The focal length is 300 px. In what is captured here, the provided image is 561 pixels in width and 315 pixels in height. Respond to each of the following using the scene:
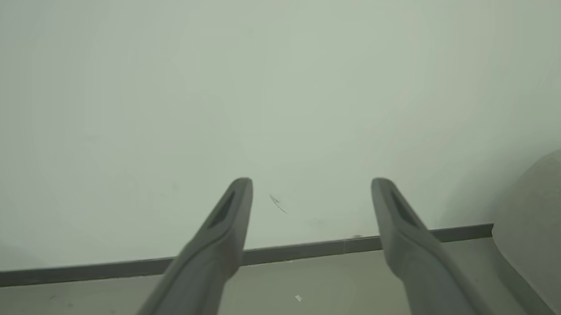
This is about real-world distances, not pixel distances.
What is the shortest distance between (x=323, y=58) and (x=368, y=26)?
0.304 ft

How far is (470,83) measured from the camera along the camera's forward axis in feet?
1.774

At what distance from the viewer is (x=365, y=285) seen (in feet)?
2.154

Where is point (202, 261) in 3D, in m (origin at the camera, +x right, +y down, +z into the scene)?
(-0.018, 0.024, 0.073)

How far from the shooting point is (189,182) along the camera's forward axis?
0.629m

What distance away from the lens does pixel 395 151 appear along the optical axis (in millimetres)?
611

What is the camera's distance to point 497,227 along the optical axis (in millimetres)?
584

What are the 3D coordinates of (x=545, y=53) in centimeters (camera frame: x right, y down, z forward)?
(51.4, -20.2, 51.1)

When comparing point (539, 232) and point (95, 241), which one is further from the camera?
point (95, 241)

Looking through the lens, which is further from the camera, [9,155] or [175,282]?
[9,155]

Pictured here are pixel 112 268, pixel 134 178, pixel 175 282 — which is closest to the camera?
pixel 175 282

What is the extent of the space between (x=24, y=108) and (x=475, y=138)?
85.4 centimetres

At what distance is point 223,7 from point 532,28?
1.823ft

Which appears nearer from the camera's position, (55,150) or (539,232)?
(539,232)

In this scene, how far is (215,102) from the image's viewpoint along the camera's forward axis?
1.802 feet

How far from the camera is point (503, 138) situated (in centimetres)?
60.3

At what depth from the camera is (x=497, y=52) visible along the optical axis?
1.675 feet

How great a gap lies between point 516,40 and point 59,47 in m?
0.787

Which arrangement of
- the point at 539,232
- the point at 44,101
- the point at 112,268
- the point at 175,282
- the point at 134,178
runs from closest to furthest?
1. the point at 175,282
2. the point at 539,232
3. the point at 44,101
4. the point at 134,178
5. the point at 112,268

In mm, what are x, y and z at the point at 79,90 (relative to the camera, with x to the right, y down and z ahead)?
(-335, -113, 534)

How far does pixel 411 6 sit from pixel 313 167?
349 mm

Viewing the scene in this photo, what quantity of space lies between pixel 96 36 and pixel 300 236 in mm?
550

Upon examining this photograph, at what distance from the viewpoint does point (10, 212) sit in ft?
2.124
